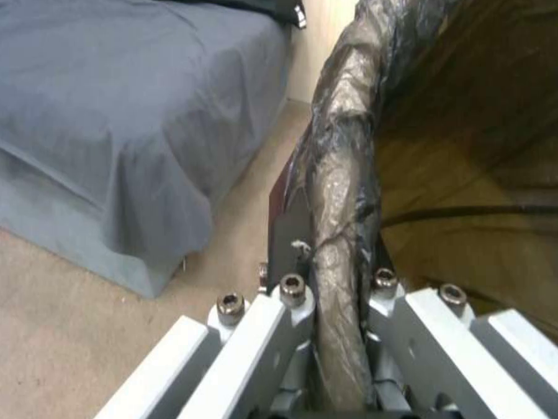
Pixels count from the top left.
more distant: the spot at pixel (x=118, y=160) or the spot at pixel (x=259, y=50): The spot at pixel (x=259, y=50).
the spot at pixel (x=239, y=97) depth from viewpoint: 60 cm.
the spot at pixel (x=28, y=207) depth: 57 cm.
